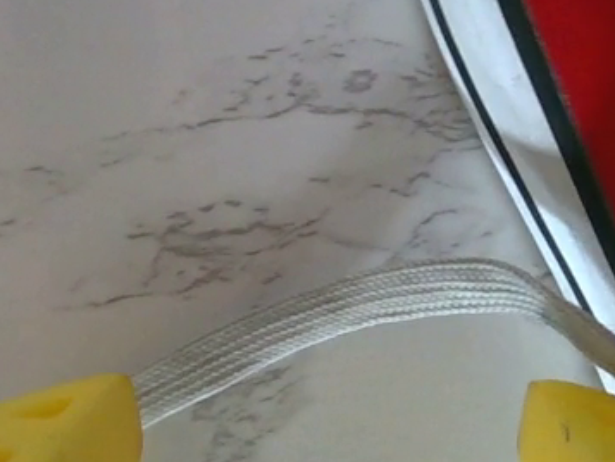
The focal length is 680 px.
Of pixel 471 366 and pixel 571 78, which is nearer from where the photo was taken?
pixel 571 78

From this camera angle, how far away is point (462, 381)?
0.12m

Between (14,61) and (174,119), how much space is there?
28mm

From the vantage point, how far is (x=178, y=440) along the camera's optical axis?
0.11 meters

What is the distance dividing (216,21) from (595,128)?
64 mm

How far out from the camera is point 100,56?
0.11 meters

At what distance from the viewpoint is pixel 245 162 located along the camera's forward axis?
0.377ft

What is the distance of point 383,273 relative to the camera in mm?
116

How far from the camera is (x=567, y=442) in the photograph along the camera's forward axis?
0.08m

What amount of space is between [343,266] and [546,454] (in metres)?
0.04

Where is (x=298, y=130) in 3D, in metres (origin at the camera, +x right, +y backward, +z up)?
(-0.001, -0.116, 0.017)

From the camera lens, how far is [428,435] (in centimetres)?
11.7

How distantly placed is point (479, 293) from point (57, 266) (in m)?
0.07

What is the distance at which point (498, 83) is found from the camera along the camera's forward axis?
0.10m

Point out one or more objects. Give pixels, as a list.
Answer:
- flat white lace strand (345, 311)

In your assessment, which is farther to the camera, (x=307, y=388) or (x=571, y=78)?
(x=307, y=388)

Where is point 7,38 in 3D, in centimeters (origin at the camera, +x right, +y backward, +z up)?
(-5.0, -11.2, 3.2)
